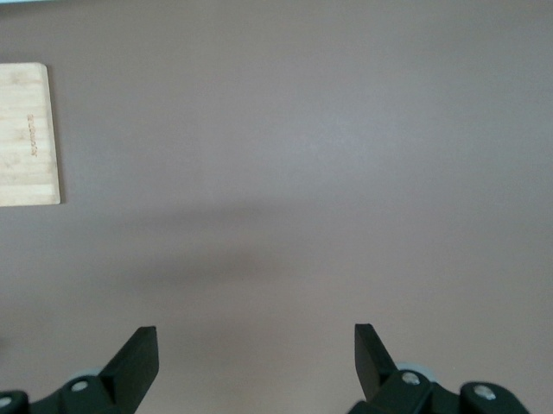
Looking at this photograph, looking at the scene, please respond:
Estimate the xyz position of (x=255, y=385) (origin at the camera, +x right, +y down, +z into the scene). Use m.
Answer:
(-0.043, 0.330, 0.616)

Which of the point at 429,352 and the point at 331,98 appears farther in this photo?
the point at 429,352

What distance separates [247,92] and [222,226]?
0.766 ft

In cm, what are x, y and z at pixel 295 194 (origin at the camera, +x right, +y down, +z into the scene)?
(2.8, -2.4, 58.1)

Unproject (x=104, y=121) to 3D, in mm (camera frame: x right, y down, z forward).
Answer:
(-301, -150, 572)

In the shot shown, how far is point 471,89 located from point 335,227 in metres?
0.33

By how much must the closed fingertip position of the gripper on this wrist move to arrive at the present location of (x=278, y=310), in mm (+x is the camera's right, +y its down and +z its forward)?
(11, 124, 437)

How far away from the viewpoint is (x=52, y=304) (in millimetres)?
604

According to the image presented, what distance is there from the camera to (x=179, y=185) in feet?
1.91

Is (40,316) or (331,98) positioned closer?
(331,98)

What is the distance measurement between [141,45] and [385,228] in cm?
52.3

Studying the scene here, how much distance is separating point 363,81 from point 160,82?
0.34m

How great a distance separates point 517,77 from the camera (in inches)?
21.91

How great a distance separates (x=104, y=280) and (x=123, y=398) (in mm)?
543

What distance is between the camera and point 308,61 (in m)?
0.56

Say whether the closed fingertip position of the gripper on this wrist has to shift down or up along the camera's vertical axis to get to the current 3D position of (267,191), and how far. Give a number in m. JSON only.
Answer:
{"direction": "up", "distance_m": 0.088}

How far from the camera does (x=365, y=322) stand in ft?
1.97

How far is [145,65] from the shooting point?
22.13 inches

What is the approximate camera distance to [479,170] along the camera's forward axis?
1.879 feet

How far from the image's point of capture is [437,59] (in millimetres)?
556

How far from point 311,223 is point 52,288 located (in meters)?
0.48

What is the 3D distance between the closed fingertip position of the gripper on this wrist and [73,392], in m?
0.08

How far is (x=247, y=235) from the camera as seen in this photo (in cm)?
58.8

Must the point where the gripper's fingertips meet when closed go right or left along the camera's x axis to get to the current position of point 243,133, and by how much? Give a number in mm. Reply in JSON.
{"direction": "left", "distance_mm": 50}
